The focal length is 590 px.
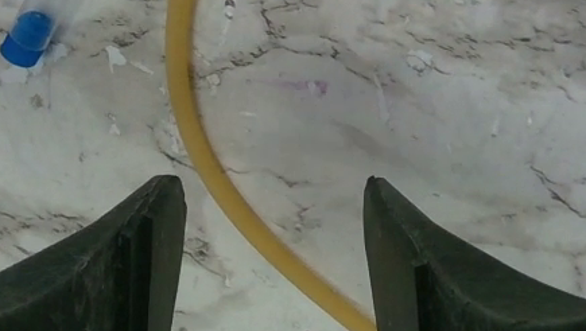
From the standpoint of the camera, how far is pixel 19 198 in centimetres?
23.4

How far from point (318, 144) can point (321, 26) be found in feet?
0.133

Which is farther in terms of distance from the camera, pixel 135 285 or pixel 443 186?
pixel 443 186

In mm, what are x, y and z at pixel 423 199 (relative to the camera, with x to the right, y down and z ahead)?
(44, 11, 199)

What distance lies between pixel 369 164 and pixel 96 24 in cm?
10.3

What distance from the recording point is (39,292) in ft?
0.253

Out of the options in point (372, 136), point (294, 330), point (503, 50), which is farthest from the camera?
point (294, 330)

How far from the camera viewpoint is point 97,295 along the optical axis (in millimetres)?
86

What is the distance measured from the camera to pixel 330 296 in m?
0.225

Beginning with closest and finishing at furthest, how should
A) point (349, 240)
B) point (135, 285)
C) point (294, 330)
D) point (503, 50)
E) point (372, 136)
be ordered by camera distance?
1. point (135, 285)
2. point (503, 50)
3. point (372, 136)
4. point (349, 240)
5. point (294, 330)

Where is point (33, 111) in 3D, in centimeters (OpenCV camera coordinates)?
(-9.6, -2.0, 21.4)

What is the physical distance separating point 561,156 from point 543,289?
11.4cm

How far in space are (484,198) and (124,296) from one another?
13.3 cm

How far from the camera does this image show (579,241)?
0.639 feet

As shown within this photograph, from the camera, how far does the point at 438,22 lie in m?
0.171

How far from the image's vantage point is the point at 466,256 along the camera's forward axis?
0.093m

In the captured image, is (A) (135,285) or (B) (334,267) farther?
(B) (334,267)

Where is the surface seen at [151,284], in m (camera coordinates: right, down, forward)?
(-0.027, 0.023, 0.115)

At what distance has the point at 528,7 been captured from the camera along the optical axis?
16.4 cm

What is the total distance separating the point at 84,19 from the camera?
0.631ft

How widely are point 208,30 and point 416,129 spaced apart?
0.075 m

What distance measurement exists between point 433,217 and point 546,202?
0.036 m

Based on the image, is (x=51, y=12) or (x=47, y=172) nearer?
(x=51, y=12)
